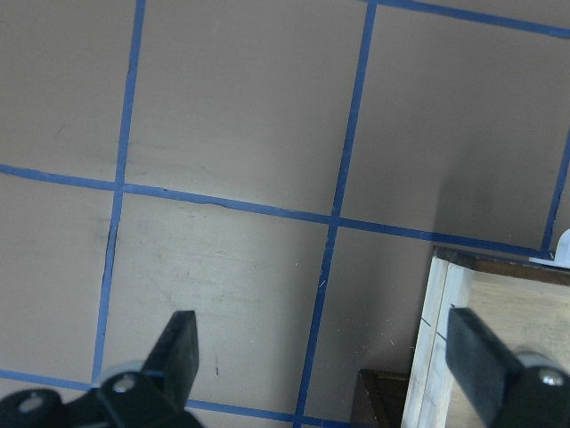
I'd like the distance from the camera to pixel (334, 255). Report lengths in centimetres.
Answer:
46.4 centimetres.
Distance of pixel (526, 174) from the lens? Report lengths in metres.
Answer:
0.457 metres.
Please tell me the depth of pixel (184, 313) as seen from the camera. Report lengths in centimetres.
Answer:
14.1 centimetres.
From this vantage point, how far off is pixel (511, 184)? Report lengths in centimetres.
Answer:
45.8 centimetres.
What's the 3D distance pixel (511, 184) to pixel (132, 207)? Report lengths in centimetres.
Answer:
41.7 centimetres.
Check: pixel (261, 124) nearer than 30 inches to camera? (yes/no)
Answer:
Yes.
